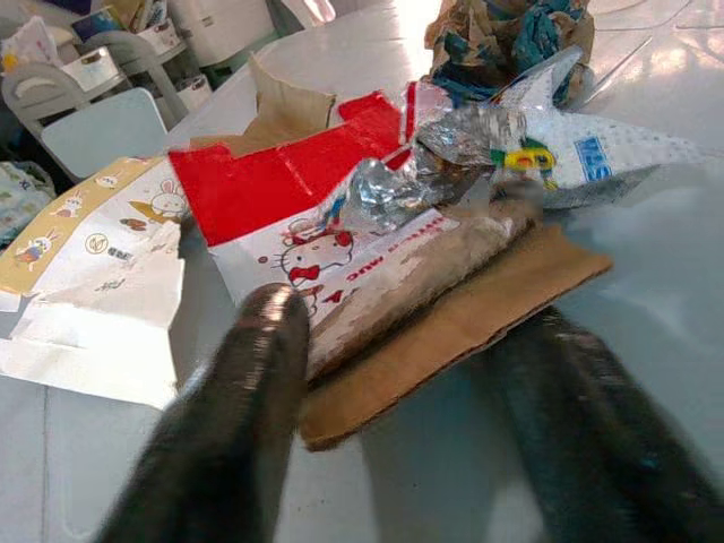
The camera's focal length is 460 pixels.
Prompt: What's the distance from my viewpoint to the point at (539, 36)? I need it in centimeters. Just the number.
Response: 18.7

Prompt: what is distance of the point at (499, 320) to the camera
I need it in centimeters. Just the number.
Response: 8.4

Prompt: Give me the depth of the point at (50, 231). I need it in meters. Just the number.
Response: 0.203

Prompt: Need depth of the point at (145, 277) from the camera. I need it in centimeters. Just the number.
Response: 17.2

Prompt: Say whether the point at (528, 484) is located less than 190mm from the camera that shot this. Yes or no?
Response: Yes

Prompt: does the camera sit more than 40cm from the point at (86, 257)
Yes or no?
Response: No

